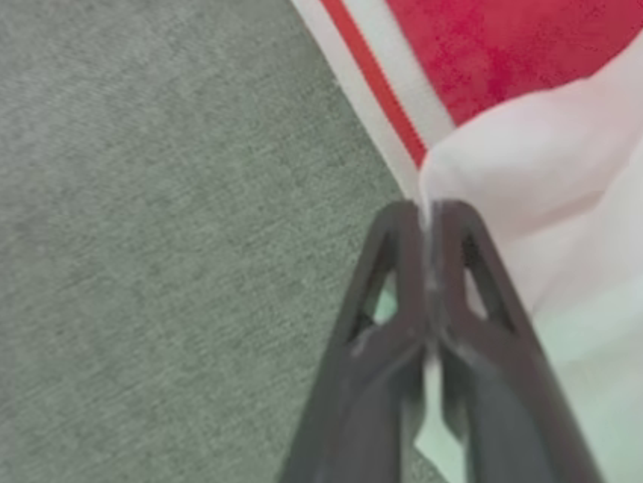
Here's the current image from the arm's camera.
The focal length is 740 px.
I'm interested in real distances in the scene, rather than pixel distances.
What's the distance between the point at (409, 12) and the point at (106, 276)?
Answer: 8.8 cm
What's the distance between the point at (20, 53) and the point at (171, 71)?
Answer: 3.6 cm
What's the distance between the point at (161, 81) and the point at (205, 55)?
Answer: 1.1 cm
